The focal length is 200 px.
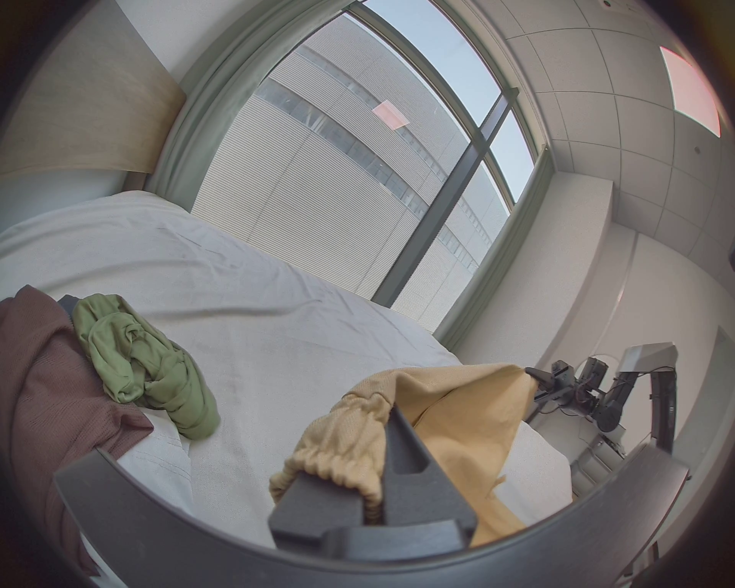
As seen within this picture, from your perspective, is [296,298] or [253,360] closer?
[253,360]

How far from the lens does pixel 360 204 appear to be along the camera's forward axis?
116.9cm

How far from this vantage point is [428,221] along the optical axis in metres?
1.402

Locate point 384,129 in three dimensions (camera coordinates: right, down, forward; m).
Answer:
(0.105, -1.022, 1.015)

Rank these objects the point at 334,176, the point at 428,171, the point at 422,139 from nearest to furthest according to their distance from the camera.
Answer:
the point at 334,176 → the point at 422,139 → the point at 428,171

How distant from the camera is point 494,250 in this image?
1656 millimetres

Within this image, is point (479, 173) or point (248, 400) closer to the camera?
point (248, 400)

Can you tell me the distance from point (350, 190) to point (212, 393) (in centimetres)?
118.0

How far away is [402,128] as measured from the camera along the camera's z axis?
3.456 ft

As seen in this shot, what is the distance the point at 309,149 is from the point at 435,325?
1.750 metres

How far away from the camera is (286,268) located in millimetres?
879

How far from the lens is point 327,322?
2.029 ft

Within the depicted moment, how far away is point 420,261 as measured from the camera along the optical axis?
1.486m

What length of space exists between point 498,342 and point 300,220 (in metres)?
1.997

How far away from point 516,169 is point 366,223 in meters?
1.913

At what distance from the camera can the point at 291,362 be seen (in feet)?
1.170

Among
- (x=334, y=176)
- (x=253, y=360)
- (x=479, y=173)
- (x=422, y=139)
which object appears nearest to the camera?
(x=253, y=360)

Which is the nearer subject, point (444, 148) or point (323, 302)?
point (323, 302)

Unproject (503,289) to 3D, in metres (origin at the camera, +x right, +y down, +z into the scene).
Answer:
(1.425, -0.053, 1.827)

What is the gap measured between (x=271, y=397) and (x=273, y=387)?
0.019 metres

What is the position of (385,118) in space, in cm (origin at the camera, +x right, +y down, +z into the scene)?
(10.9, -108.8, 98.0)

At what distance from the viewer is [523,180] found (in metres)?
1.728

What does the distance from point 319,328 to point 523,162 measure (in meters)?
2.722
